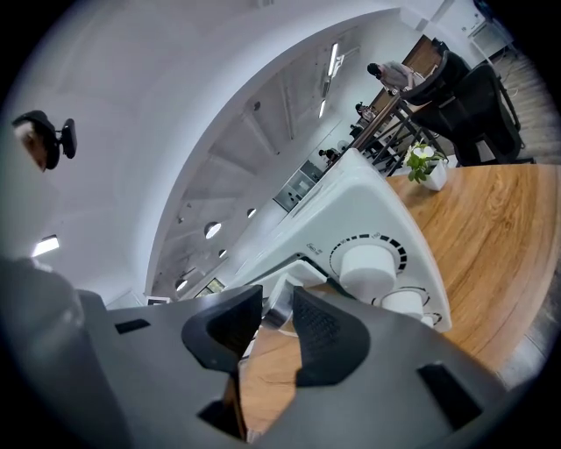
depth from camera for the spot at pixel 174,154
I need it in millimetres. 1154
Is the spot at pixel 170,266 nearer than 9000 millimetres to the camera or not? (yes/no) Yes.
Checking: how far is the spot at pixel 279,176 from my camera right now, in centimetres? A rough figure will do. 597
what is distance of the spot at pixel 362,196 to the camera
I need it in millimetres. 63
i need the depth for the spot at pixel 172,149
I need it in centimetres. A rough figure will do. 115
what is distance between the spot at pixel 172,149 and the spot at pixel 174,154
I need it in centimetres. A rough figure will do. 9
